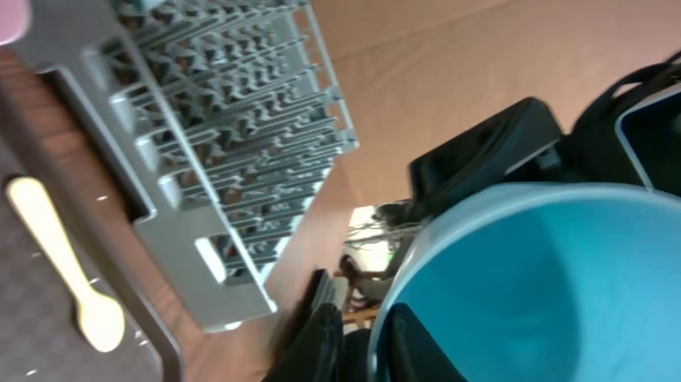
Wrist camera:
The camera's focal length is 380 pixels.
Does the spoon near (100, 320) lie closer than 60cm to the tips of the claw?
yes
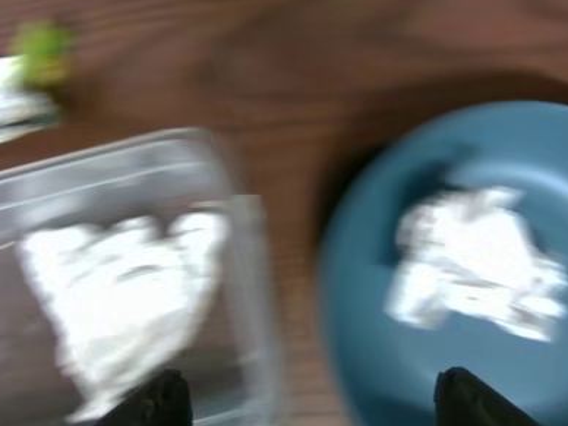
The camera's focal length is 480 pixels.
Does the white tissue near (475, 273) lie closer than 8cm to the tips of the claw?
no
